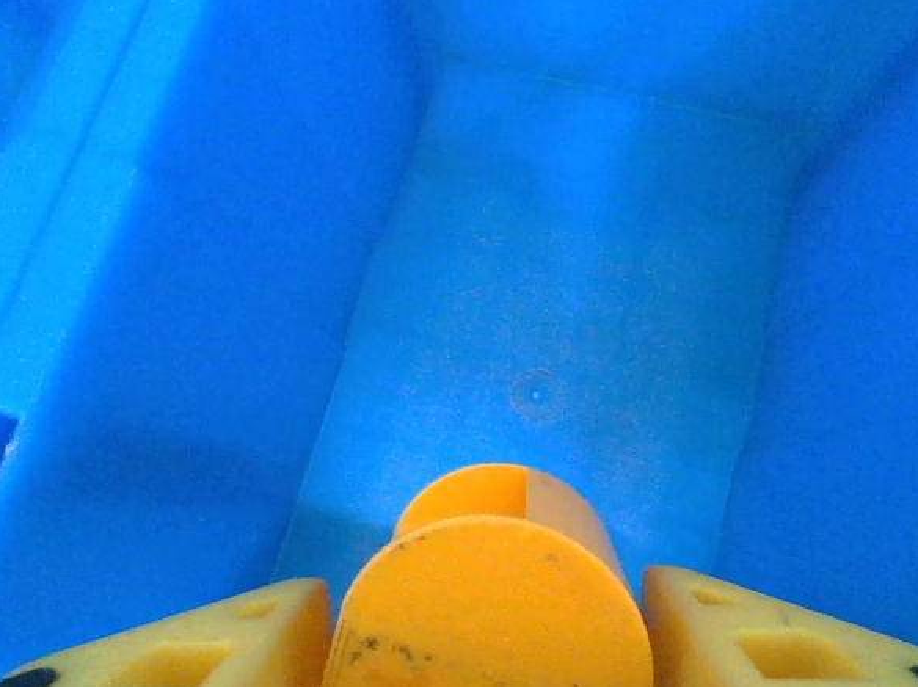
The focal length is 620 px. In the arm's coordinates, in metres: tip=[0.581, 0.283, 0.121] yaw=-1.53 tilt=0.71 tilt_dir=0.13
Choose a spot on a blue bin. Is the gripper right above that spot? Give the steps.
Blue bin: at (317, 253)
Spot straight below the gripper: (481, 602)
Offset right in the image ≈ -0.045 m
Offset up in the image ≈ 0.083 m
Image right, in the arm's axes = (cos(yaw), sin(yaw)) = (cos(-1.53), sin(-1.53)) = (0.041, -0.999)
Image up, in the arm's axes = (-sin(yaw), cos(yaw)) = (0.999, 0.041)
Move = offset right · image right + offset up · image up = -0.045 · (0.041, -0.999) + 0.083 · (0.999, 0.041) = (0.081, 0.048) m
New position = tip + move = (0.581, 0.283) + (0.081, 0.048) = (0.662, 0.331) m
Distance to move = √(0.081² + 0.048²) = 0.094 m
Lined up (within 0.02 m)? 0.094 ≥ 0.02, so no
